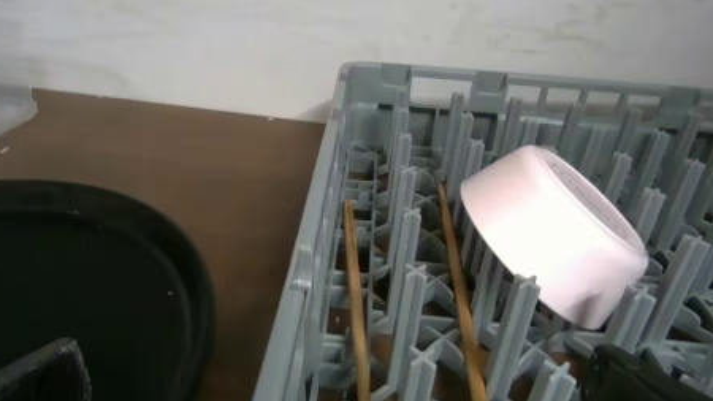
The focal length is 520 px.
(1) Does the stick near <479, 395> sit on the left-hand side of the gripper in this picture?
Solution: Nope
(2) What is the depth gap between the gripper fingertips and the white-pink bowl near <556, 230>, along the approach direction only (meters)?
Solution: 0.170 m more.
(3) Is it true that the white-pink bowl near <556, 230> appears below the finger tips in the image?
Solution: Nope.
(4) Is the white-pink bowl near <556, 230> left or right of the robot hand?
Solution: Should be right.
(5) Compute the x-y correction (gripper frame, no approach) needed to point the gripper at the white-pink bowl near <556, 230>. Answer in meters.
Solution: The gripper should go 0.123 m to the right and 0.069 m down.
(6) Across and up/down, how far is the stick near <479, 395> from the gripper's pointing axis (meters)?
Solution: The alignment correction needed for the stick near <479, 395> in the gripper's frame is 0.081 m to the right and 0.150 m down.
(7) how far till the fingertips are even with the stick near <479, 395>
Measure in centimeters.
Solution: Roughly 13.2 cm ahead of the tips.
